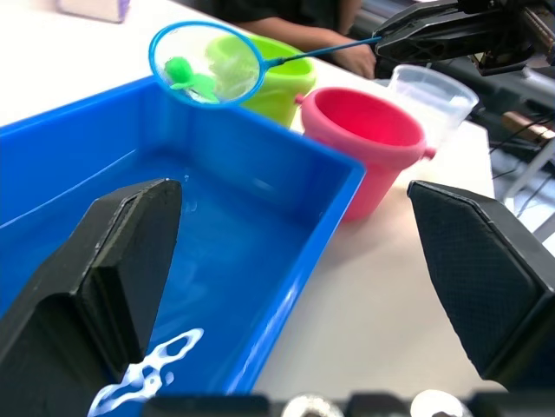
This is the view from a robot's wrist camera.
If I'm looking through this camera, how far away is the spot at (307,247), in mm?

186 millimetres

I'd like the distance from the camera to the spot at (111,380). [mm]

65 millimetres

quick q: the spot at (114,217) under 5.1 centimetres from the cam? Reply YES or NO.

NO

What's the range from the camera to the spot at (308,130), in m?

0.278 metres

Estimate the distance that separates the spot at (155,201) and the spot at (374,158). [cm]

21.8 centimetres

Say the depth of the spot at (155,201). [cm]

7.6 centimetres

